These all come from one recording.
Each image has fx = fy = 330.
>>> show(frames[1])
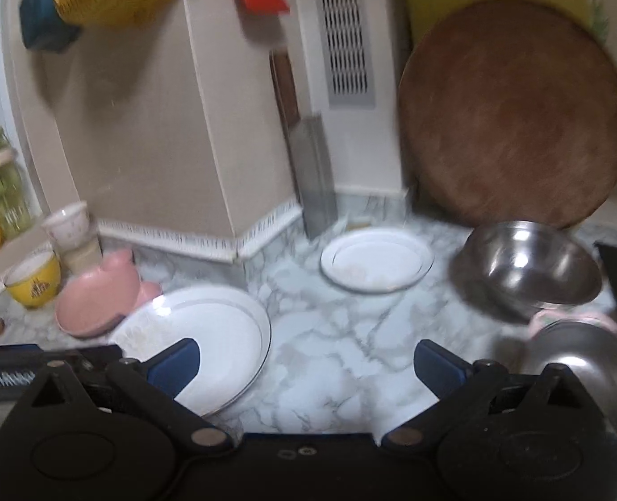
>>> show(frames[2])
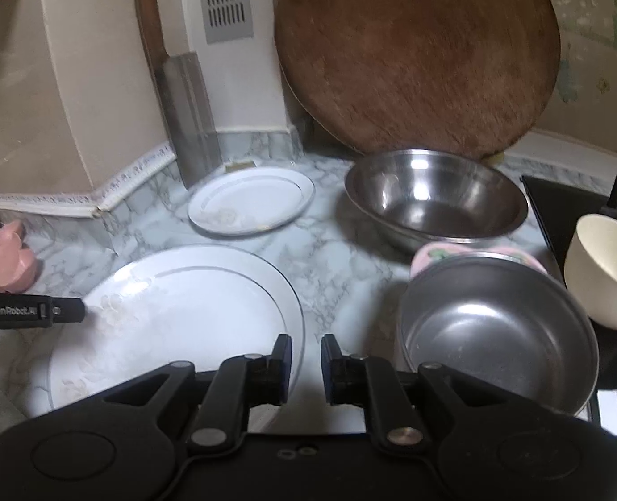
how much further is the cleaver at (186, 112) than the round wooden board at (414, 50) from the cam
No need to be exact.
Approximately 8 centimetres.

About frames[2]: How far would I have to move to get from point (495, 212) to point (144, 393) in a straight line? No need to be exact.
Approximately 34 centimetres.

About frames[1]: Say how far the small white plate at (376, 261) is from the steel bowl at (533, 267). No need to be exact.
Approximately 22 centimetres.

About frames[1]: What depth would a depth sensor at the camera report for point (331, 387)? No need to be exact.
Approximately 28 centimetres.

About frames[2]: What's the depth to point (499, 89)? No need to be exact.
Approximately 34 centimetres.

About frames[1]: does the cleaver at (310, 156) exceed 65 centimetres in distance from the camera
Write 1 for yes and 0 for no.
0

